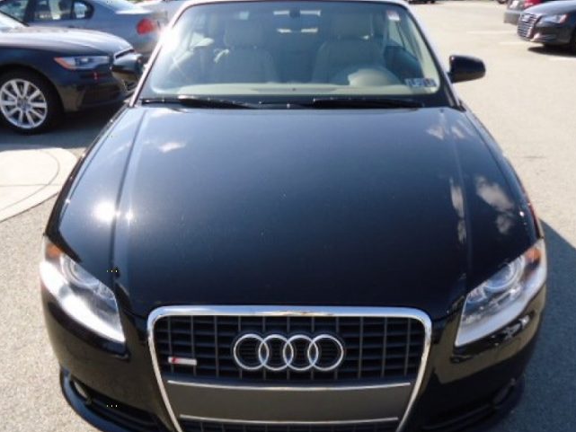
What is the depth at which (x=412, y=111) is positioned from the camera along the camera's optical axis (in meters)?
2.74

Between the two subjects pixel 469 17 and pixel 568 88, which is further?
pixel 469 17

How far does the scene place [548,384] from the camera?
7.94ft

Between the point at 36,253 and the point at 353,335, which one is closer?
the point at 353,335

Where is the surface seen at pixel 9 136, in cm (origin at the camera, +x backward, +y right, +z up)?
(-629, -321, 91)

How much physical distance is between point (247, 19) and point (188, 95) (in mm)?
794

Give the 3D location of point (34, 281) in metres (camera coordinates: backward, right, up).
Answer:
(-3.28, -1.53, -0.40)

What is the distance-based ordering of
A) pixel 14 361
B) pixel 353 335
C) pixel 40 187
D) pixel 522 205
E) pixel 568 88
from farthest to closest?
1. pixel 568 88
2. pixel 40 187
3. pixel 14 361
4. pixel 522 205
5. pixel 353 335

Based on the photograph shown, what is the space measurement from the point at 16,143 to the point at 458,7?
1194 inches

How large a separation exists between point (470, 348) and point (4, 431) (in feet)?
6.13

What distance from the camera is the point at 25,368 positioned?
2559mm

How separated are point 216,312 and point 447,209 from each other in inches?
36.0

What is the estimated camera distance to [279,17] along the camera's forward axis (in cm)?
332

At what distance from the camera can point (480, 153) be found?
2355 mm

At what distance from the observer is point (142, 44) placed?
9320mm

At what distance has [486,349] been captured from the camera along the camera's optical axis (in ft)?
5.76

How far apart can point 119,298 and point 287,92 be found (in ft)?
5.19

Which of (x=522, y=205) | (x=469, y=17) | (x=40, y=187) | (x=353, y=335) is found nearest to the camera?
(x=353, y=335)

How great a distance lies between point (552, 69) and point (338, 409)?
9.99 meters

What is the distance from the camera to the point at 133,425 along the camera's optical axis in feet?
5.99

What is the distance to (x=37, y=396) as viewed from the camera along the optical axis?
2.40 m

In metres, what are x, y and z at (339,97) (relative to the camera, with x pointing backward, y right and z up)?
(-2.84, 0.27, 0.62)

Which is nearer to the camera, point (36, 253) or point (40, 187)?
point (36, 253)
